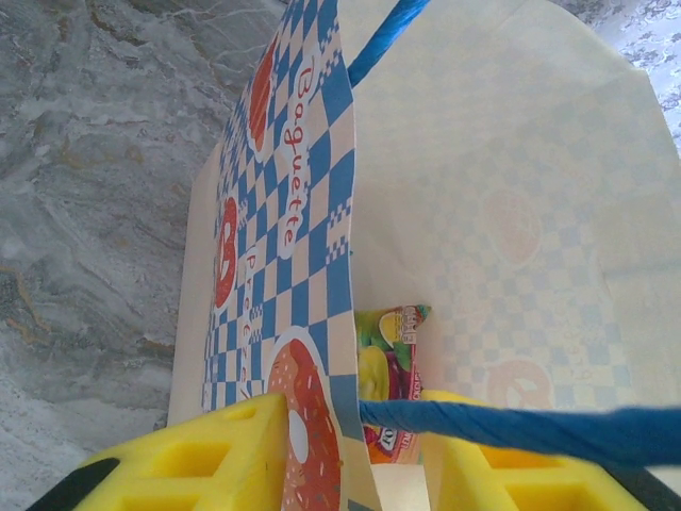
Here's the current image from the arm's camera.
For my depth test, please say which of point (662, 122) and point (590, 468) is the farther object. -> point (662, 122)
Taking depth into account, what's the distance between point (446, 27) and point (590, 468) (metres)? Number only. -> 0.177
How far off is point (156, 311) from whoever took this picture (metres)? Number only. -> 0.318
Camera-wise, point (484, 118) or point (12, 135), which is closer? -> point (484, 118)
